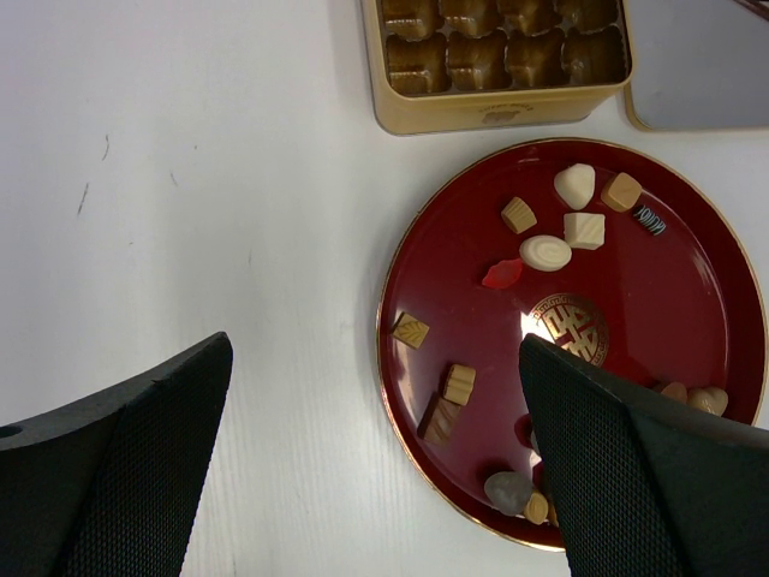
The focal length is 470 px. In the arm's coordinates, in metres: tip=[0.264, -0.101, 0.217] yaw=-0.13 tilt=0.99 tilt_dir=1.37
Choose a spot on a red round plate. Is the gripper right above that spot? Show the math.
Red round plate: at (666, 307)
Spot straight below the gripper: (350, 346)
Error right in the picture ≈ 0.251 m
Error up in the picture ≈ 0.029 m
Picture right, in the arm's axes = (cos(yaw), sin(yaw)) = (cos(-0.13), sin(-0.13)) = (0.992, -0.130)
Picture up, in the arm's axes = (-sin(yaw), cos(yaw)) = (0.130, 0.992)
Move = error right × picture right + error up × picture up = 0.251 × (0.992, -0.130) + 0.029 × (0.130, 0.992) = (0.253, -0.004) m
Target = tip + move = (0.264, -0.101) + (0.253, -0.004) = (0.517, -0.105) m
Length of the move = √(0.253² + (-0.004)²) = 0.253 m
Lined up (within 0.02 m)? 0.253 ≥ 0.02, so no
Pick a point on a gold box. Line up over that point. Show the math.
Gold box: at (554, 71)
Spot straight below the gripper: (350, 346)
Error right in the picture ≈ 0.152 m
Error up in the picture ≈ 0.205 m
Picture right, in the arm's axes = (cos(yaw), sin(yaw)) = (cos(-0.13), sin(-0.13)) = (0.992, -0.130)
Picture up, in the arm's axes = (-sin(yaw), cos(yaw)) = (0.130, 0.992)
Move = error right × picture right + error up × picture up = 0.152 × (0.992, -0.130) + 0.205 × (0.130, 0.992) = (0.177, 0.184) m
Target = tip + move = (0.264, -0.101) + (0.177, 0.184) = (0.441, 0.083) m
Length of the move = √(0.177² + 0.184²) = 0.255 m
Lined up before the move (within 0.02 m)? 0.255 ≥ 0.02, so no
